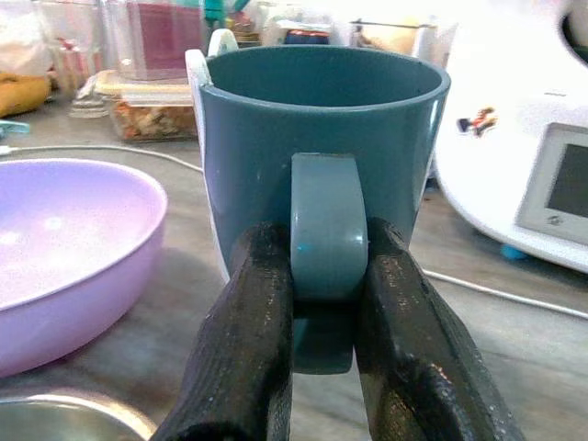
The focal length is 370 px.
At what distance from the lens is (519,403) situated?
16.3 centimetres

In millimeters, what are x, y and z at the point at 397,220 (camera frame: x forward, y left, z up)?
(115, -33, -2)

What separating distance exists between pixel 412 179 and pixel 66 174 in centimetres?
20.5

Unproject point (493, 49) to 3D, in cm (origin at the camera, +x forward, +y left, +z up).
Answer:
(28.9, -16.1, 13.1)

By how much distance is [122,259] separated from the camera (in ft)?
0.494

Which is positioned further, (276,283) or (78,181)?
(78,181)

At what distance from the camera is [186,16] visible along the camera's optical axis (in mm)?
494

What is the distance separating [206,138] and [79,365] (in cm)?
12.7

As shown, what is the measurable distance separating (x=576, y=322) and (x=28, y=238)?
31.7cm

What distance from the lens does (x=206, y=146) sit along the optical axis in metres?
0.111

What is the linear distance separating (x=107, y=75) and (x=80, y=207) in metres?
0.298

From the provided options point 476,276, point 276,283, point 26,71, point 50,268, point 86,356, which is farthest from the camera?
point 26,71

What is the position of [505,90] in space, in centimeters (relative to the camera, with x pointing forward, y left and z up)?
(27.4, -16.1, 9.3)

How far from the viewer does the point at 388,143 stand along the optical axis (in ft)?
0.300

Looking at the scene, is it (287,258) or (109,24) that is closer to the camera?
(287,258)

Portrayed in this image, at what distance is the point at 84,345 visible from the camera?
17.5cm

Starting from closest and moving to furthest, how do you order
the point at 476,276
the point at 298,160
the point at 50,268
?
the point at 298,160, the point at 50,268, the point at 476,276

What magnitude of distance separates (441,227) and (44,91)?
1.907 feet

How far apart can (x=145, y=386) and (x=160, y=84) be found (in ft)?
1.179

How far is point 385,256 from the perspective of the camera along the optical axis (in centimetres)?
7.4

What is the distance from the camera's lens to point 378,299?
0.209 feet

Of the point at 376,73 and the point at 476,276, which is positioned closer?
the point at 376,73

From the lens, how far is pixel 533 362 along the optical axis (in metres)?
0.184
